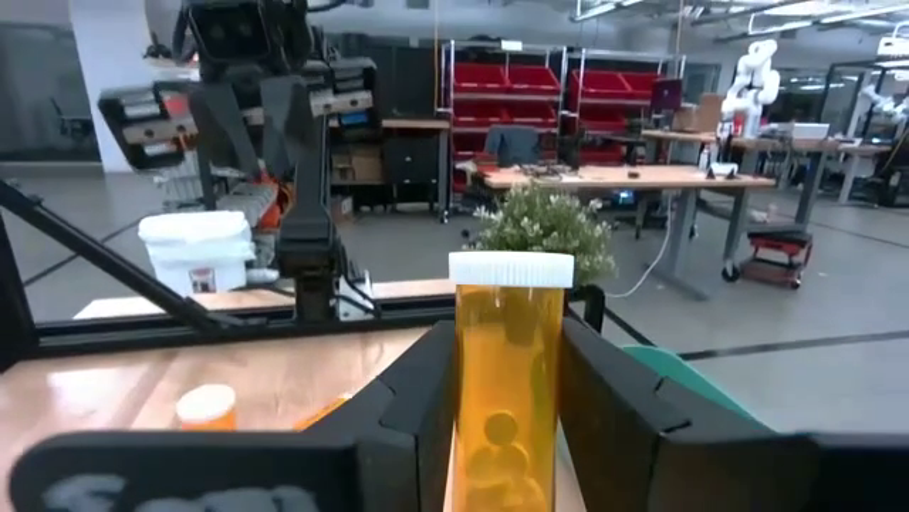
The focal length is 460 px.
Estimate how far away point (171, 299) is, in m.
0.585
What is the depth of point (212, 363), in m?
0.574
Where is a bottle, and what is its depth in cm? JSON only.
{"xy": [507, 384], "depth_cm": 8.8}
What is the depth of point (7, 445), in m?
0.430
